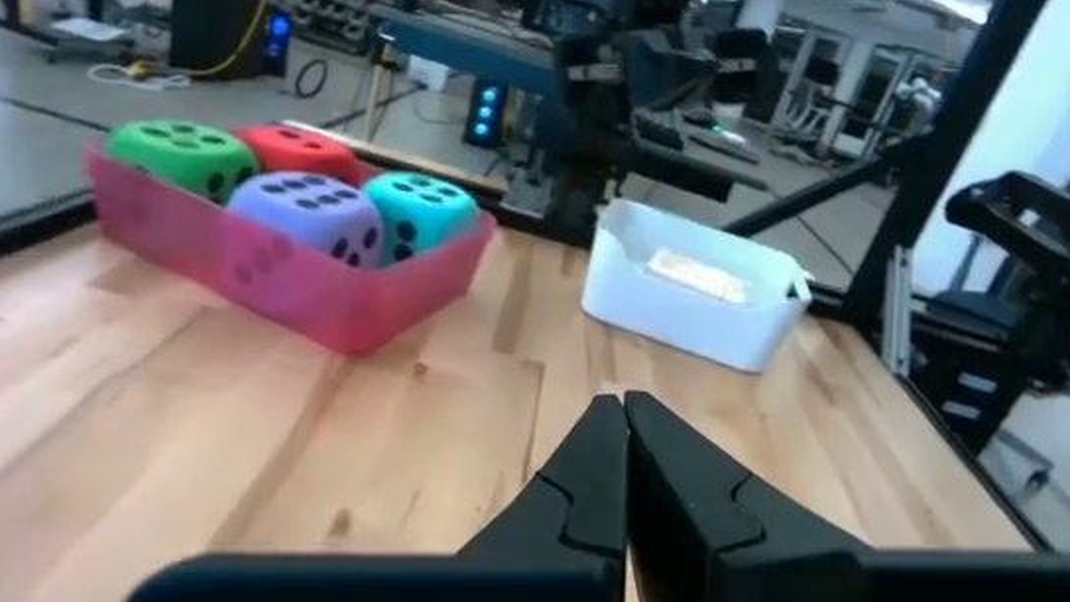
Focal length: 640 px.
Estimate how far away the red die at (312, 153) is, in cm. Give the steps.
True size: about 8.8 cm
Edge pixels: (247, 142), (359, 162)
Size in pixels = sqrt((359 - 247)^2 + (162 - 142)^2) = 114 px
Distance = focal length * true size / size in pixels = 640 * 8.8 / 114 = 49.4 cm
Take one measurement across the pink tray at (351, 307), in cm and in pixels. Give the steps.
True size: about 26.9 cm
Edge pixels: (102, 231), (465, 291)
Size in pixels = sqrt((465 - 102)^2 + (291 - 231)^2) = 368 px
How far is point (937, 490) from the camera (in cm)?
47.5
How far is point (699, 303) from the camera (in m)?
0.547
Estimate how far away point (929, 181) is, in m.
0.688
